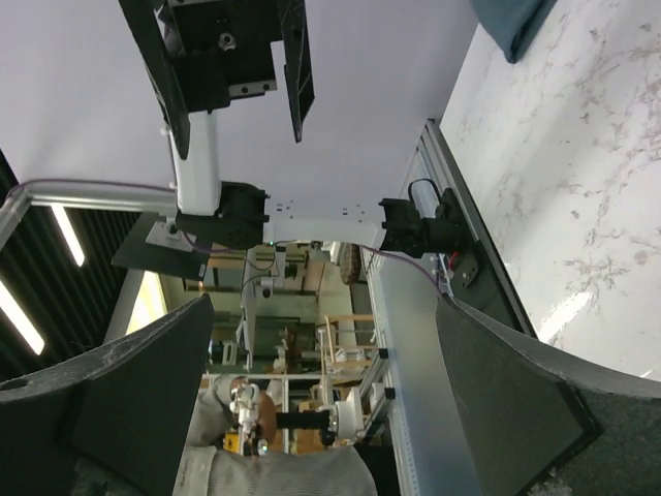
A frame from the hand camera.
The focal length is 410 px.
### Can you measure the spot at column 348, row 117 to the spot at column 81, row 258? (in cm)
347.9 cm.

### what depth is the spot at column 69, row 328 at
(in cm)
351.6 cm.

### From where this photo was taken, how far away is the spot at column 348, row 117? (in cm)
87.5 cm.

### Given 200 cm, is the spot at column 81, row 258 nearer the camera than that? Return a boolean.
False

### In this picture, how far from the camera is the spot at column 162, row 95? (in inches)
12.1 in.

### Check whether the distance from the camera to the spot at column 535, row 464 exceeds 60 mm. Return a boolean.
True

